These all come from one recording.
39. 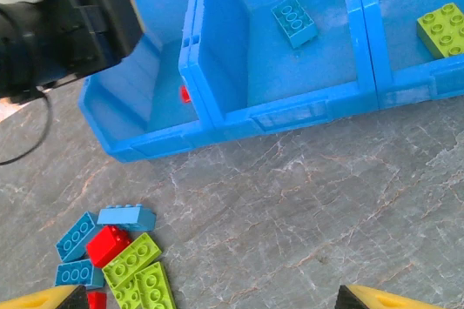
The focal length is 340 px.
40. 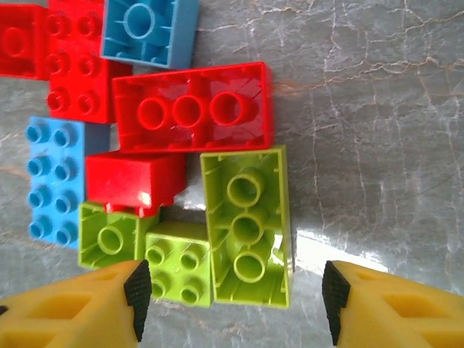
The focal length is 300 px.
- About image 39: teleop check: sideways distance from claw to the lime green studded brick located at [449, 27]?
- right 21.7 cm
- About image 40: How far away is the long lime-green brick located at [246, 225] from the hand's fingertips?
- 3.3 cm
